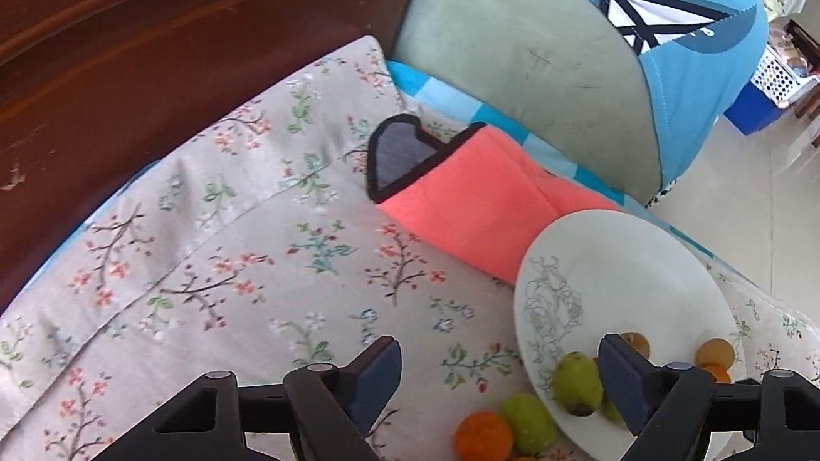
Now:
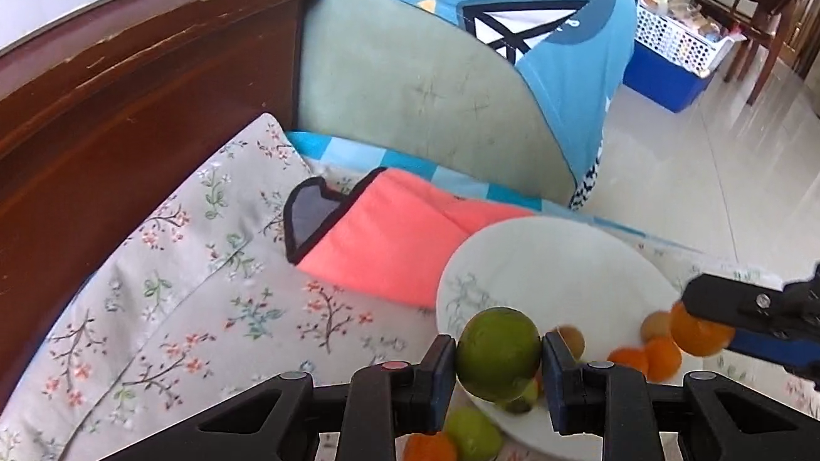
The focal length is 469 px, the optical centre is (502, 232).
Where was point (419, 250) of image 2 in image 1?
[507, 220]
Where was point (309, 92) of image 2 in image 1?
[414, 25]
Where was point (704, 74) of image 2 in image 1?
[782, 105]
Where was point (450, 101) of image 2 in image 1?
[561, 72]
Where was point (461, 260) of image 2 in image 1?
[548, 241]
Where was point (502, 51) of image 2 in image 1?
[630, 38]
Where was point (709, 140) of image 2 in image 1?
[770, 170]
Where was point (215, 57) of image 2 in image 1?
out of view
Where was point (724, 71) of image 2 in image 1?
[799, 107]
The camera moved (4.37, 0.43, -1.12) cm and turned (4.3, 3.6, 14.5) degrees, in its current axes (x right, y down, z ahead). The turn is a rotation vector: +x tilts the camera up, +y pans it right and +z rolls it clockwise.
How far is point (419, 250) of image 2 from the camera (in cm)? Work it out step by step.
Match in image 1: (507, 220)
Lens distortion: small
With the camera's turn undone = (507, 220) rotated by (-4.3, -3.6, -14.5) degrees = (479, 258)
Parallax in x = 479 - 419 = 60 px
Pixels from centre = 479 - 502 = -23 px
Depth = (focal length * move right - pixels from centre * move ahead) / parallax = (469 * 4.37 - (-23) * (-1.12)) / 60 = (2049.53 - 25.76) / 60 = 2023.77 / 60 = 33.7 cm
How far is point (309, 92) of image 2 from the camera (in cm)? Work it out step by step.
Match in image 1: (414, 25)
Lens distortion: too large to triangulate
Estimated depth: about 46.3 cm
